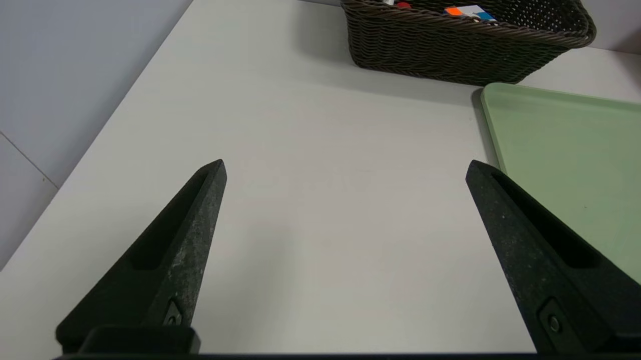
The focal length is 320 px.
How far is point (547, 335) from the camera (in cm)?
7.7
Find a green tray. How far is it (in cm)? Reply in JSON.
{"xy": [566, 135], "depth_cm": 39.5}
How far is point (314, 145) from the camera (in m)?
0.35
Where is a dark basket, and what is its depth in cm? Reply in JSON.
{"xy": [414, 41], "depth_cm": 38.0}
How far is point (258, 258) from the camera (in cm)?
27.1
